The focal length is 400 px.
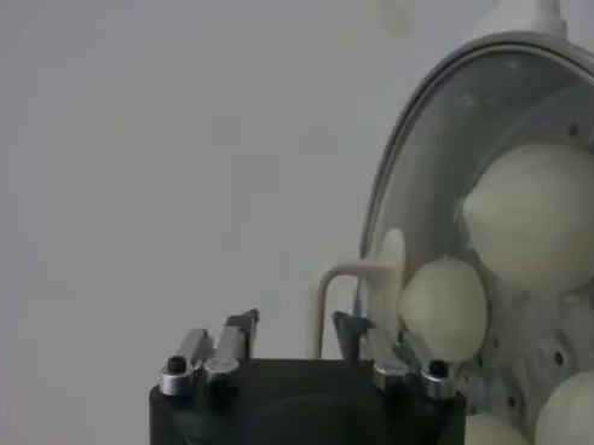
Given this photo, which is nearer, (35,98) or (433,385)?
(433,385)

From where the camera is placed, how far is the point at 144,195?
1.581 feet

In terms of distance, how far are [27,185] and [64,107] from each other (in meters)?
0.105

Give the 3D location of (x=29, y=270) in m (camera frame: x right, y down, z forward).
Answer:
(-0.325, 0.058, 0.466)

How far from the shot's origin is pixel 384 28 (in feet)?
1.673

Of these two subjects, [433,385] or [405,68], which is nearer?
[433,385]

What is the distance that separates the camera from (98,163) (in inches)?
18.71

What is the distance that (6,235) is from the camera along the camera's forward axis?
1.520 ft

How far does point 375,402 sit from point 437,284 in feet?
0.545

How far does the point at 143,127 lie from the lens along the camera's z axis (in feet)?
1.575

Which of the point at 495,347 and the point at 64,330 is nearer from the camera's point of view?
the point at 495,347

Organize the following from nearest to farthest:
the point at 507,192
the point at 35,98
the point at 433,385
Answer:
the point at 433,385 < the point at 507,192 < the point at 35,98

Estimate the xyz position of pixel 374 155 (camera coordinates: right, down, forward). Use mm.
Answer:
(98, -86, 513)

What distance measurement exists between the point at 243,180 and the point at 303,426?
392 mm

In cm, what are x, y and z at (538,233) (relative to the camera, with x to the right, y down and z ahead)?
(12.1, 0.6, 20.3)

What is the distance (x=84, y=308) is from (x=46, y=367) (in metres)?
0.083

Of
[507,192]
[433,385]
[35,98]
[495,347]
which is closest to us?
[433,385]

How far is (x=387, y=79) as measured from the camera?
0.511 meters

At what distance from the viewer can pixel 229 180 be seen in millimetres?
493

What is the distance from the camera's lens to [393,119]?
51.3 cm

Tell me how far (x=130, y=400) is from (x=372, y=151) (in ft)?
1.420

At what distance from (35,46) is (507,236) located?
1.740 ft

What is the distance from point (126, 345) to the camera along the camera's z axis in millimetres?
478
